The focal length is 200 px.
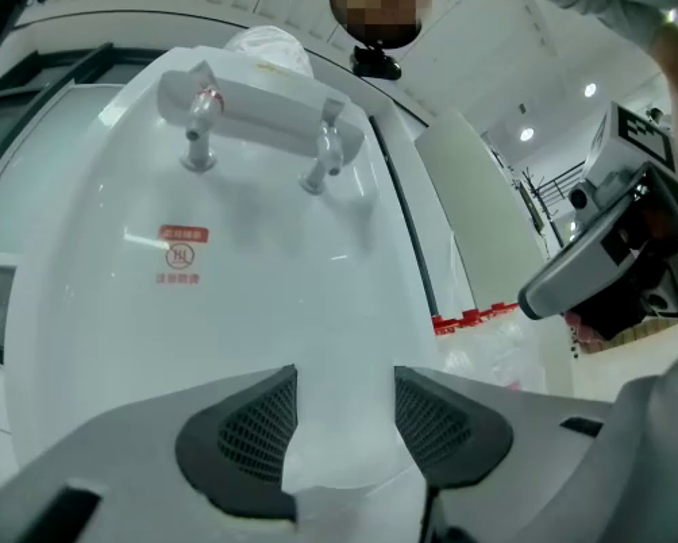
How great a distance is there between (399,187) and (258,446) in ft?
5.54

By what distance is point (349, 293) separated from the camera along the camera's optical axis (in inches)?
6.85

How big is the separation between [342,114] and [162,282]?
10.34 inches

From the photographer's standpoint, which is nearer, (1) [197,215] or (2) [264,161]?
(1) [197,215]

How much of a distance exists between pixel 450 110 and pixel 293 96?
158.8 cm

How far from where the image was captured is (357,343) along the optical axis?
15.9cm

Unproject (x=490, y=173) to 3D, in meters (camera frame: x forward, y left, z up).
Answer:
(0.918, -0.849, 0.552)

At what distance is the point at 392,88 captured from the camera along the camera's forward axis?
1717 mm

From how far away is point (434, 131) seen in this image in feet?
4.10

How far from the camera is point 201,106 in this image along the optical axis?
10.3 centimetres

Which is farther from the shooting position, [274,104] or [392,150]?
[392,150]

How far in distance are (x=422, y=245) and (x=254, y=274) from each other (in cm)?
134.8

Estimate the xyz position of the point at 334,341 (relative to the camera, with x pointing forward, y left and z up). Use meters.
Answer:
(0.152, 0.004, -0.053)

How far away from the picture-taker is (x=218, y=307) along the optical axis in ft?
0.40

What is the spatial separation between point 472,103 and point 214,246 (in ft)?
10.75

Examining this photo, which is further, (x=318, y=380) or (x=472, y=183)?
(x=472, y=183)

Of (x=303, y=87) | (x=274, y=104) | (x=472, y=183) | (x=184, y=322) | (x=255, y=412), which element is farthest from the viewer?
(x=472, y=183)

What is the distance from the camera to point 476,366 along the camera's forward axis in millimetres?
416

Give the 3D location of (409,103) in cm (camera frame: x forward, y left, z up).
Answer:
(186.1, -79.5, 192.3)

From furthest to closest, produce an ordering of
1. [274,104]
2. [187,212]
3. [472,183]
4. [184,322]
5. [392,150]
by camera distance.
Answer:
[392,150]
[472,183]
[274,104]
[187,212]
[184,322]

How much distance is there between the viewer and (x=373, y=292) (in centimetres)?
18.4

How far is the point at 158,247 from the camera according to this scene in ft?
0.37

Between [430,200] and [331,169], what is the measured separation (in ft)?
4.41
